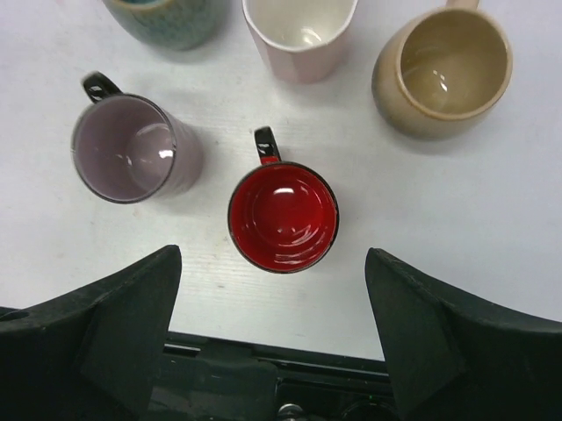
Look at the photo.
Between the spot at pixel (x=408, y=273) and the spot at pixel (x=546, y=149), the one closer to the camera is the spot at pixel (x=408, y=273).
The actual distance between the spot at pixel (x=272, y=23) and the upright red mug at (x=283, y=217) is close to 19 centimetres.
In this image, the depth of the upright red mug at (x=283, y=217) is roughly 35 centimetres.
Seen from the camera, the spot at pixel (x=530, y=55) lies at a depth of 33 centimetres.
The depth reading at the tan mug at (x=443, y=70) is 32 centimetres.
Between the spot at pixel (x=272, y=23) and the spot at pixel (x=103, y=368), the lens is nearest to the spot at pixel (x=103, y=368).
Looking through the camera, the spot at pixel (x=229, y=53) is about 35 centimetres away.
